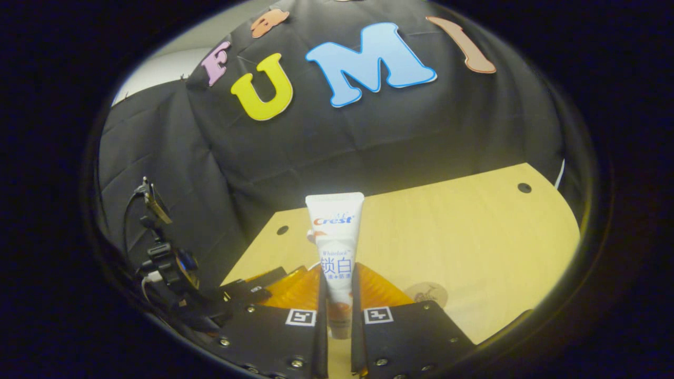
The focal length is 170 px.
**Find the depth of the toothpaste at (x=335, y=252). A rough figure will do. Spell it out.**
eleven centimetres

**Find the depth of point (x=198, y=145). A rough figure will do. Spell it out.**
seventy-three centimetres

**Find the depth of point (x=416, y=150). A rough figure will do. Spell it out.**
fifty-one centimetres

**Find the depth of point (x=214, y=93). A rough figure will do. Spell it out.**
fifty-nine centimetres

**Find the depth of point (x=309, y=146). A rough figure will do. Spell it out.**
sixty-seven centimetres

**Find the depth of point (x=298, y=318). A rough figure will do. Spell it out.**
six centimetres

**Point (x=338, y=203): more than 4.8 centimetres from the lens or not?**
yes

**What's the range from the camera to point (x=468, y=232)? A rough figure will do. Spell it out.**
thirty-one centimetres

